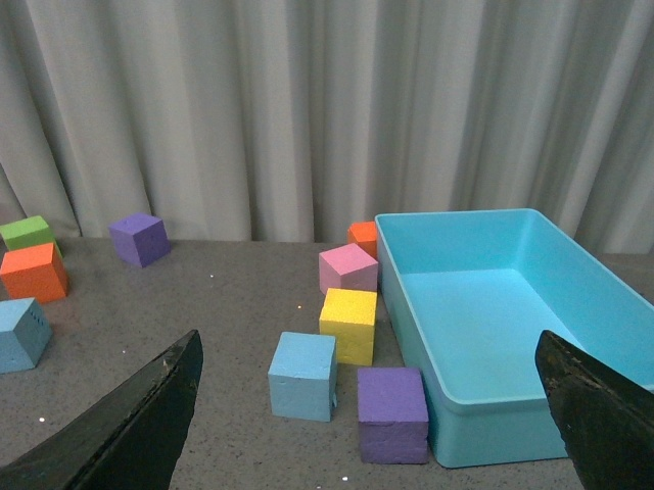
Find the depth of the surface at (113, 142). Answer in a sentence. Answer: The depth of the surface at (113, 142) is 62.5 cm.
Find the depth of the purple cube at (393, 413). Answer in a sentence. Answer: The depth of the purple cube at (393, 413) is 33.8 cm.
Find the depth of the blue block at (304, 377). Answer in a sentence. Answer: The depth of the blue block at (304, 377) is 37.6 cm.
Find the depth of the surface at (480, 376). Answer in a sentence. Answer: The depth of the surface at (480, 376) is 44.5 cm.
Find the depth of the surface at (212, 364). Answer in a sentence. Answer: The depth of the surface at (212, 364) is 46.7 cm.
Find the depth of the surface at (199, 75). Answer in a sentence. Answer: The depth of the surface at (199, 75) is 57.4 cm.
